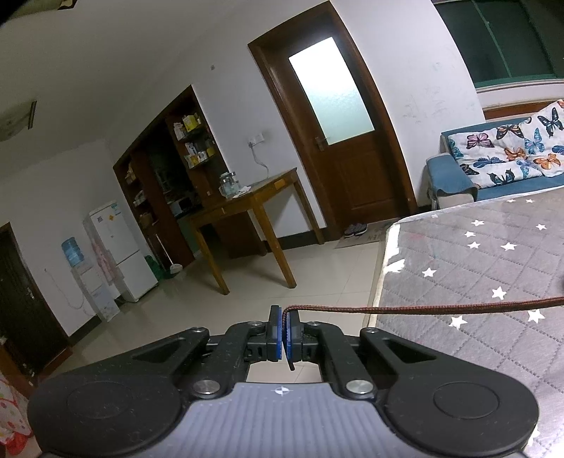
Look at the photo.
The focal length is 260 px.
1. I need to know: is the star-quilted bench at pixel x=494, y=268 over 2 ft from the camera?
Nope
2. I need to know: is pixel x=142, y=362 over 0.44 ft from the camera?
Nope
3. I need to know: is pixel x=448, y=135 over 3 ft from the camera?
Yep
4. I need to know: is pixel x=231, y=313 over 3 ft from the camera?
Yep
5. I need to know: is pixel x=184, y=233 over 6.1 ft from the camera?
Yep
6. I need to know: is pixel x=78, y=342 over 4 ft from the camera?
Yep
